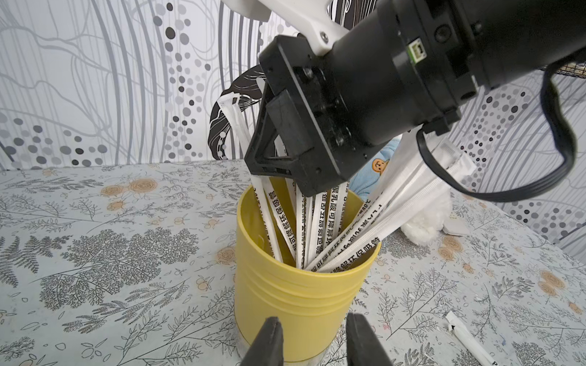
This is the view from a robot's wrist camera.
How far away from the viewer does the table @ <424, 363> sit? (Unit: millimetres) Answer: 267 millimetres
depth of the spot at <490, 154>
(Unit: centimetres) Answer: 64.9 centimetres
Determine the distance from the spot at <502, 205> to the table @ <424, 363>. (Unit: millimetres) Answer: 579 millimetres
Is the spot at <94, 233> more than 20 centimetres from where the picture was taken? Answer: yes
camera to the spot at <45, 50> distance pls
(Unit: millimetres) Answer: 387 millimetres
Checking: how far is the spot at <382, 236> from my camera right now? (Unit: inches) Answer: 7.1 inches
